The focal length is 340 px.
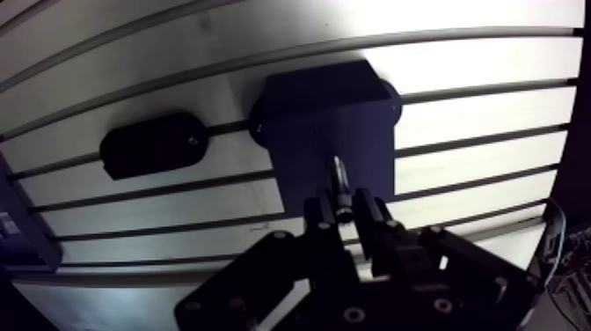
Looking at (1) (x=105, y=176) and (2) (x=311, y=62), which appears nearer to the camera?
(2) (x=311, y=62)

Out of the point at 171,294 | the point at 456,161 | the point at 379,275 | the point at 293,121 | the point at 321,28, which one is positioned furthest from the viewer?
the point at 171,294

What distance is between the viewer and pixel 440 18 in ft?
0.69

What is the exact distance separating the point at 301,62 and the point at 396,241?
0.16 meters

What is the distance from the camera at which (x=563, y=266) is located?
5.306 ft

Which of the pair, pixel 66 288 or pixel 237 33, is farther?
pixel 66 288

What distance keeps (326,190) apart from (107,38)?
0.20m

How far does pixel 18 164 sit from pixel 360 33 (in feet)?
1.20

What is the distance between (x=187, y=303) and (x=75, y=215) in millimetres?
317

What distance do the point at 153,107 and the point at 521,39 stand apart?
1.022 ft

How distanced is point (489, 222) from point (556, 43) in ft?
0.68

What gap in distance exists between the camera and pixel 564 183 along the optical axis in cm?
30.4

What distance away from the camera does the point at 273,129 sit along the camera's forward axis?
186 millimetres

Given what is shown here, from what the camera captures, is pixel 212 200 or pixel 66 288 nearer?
pixel 212 200

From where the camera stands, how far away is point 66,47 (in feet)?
0.73

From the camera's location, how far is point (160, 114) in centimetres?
26.1

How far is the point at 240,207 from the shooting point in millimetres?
314

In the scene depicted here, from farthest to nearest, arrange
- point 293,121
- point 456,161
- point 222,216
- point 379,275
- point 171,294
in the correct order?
point 171,294, point 222,216, point 456,161, point 293,121, point 379,275

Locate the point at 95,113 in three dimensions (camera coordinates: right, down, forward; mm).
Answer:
(-163, -49, 258)

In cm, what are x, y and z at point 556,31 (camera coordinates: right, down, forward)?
(24.4, -12.3, 20.9)

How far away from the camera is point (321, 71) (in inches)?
8.89

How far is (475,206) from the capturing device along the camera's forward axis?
12.31 inches

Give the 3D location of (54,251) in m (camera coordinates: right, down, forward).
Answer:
(-0.295, 0.107, 0.355)
